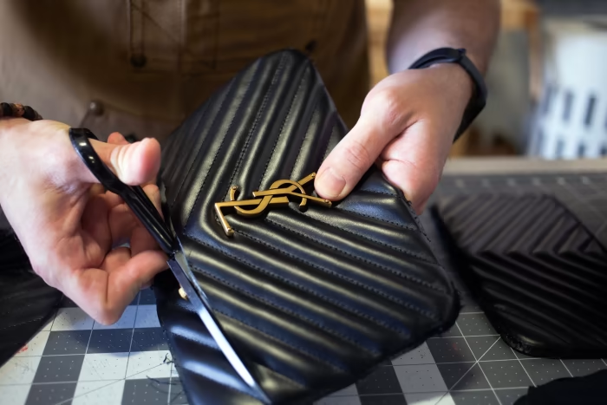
How far is the black wristwatch seen at 469,69 to the scissor handle seen at 122,189? Tell me briefly. ~27.4 cm
Compared with the black wristwatch seen at 469,69, is the gold ysl logo hardware seen at 268,199 farther from the camera? (yes/no) No.
Depth reading at the scissor handle seen at 122,189? Tell me briefly. 46.4 cm or so.
Judging from the image, how far is the gold ysl logo hardware seen at 268,199 from the spot at pixel 345,277? Tell me briefly. Close to 6.8 cm.
What's the 3D distance the spot at pixel 375,219 to the spot at pixel 407,316? Tell me briefly. Just about 6.5 cm.
what depth is the spot at pixel 310,346 at
Tell me briefly. Close to 44.7 cm.
Quick one: depth of the spot at pixel 345,277? Tell me briefly. It's 46.9 cm away.
Tell me the distance from the camera to the spot at pixel 407,316. Tell me briefly. The camera is 45.5 cm from the spot at pixel 407,316.
